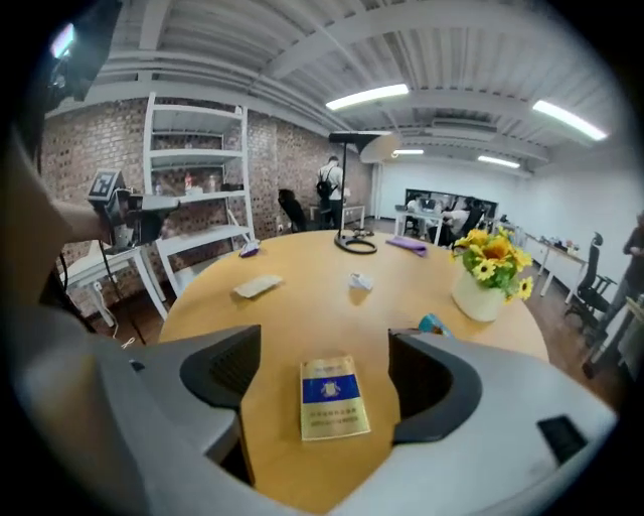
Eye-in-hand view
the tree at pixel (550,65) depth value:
not visible
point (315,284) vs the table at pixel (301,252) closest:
point (315,284)
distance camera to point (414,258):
48 cm
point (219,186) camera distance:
173 cm
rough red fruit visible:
no
